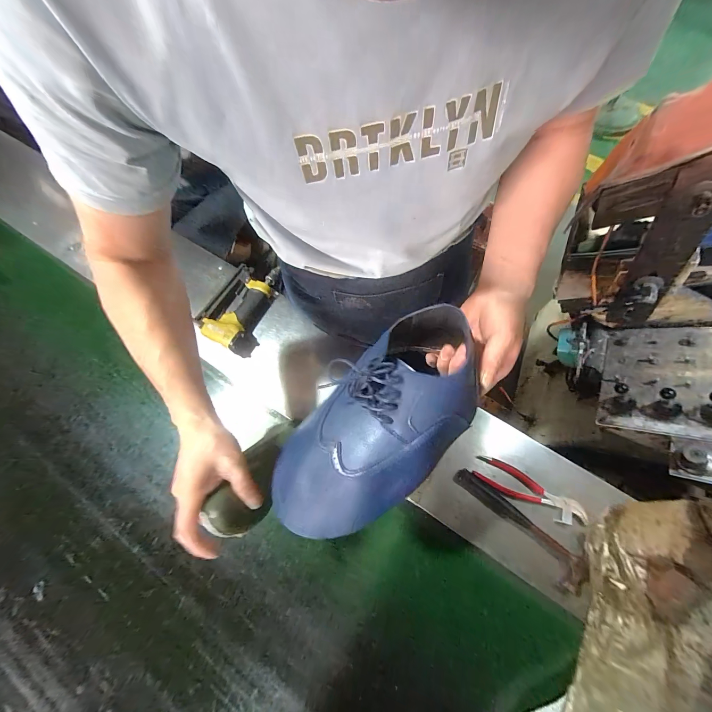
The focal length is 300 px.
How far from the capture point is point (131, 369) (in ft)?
2.282

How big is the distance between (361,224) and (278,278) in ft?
1.540

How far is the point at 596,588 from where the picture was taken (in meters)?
0.196

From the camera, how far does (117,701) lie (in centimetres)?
48.5

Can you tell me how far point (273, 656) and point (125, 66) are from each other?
2.405ft

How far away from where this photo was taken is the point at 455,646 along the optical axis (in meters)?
0.591

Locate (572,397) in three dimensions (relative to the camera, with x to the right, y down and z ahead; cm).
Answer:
(62.8, 12.1, 87.1)

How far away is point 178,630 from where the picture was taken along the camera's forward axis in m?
0.511

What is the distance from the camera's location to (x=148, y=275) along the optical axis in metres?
0.340

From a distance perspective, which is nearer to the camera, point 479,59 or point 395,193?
point 479,59

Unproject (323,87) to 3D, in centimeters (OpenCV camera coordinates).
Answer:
(-2.0, -16.4, 18.4)

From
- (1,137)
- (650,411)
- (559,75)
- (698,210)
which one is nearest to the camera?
(559,75)

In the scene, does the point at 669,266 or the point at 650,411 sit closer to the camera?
the point at 669,266

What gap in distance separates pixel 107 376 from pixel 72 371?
11.1 cm

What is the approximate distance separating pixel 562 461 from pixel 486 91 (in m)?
0.618

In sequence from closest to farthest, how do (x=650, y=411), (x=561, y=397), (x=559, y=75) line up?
1. (x=559, y=75)
2. (x=650, y=411)
3. (x=561, y=397)

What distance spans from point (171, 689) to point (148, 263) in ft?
2.194

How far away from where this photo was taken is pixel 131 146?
8.35 inches

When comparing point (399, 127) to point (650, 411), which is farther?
point (650, 411)

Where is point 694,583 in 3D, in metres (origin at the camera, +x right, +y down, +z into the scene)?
(0.167, 0.112, 0.148)

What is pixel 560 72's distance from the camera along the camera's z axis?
0.221 meters

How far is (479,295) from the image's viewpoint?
351mm

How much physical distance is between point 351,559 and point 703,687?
0.511m
